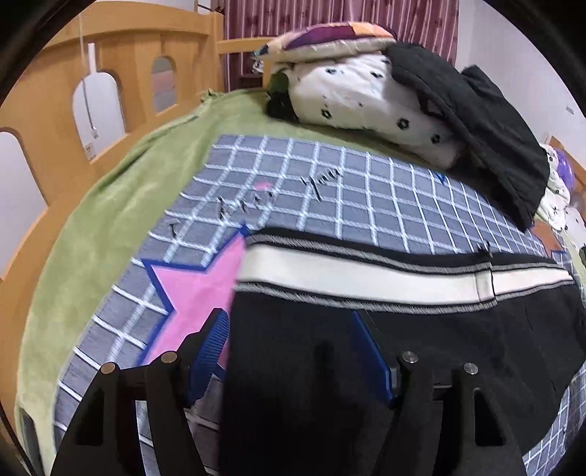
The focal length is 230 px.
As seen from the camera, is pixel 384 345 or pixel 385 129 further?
pixel 385 129

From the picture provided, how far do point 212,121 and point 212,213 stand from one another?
1.275 ft

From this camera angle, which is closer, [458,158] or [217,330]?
[217,330]

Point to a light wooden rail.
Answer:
(109,55)

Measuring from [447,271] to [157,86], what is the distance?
2.226ft

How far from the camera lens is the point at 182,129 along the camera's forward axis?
443 millimetres

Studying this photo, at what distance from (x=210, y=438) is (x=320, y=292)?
0.139m

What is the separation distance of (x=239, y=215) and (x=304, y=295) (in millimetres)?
133

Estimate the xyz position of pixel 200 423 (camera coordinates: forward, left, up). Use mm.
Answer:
(116, 63, -118)

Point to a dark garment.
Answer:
[476,121]

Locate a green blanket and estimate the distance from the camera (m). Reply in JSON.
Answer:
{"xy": [109, 204], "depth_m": 0.256}

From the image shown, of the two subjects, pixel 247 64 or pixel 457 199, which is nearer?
pixel 457 199

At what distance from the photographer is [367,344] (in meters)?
0.089

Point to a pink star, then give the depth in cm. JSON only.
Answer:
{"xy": [190, 289], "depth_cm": 18.9}

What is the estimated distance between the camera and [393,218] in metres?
0.270

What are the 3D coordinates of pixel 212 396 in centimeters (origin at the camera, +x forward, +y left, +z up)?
(13.1, 5.5, -10.1)

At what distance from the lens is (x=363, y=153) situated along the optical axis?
32.7 centimetres

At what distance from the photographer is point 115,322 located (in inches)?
5.93

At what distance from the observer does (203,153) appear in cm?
32.8

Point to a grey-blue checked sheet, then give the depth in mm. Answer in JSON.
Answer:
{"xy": [366, 182], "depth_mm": 312}

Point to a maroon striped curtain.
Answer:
[329,18]

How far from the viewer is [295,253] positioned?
0.179 m

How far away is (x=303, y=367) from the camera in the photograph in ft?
0.453
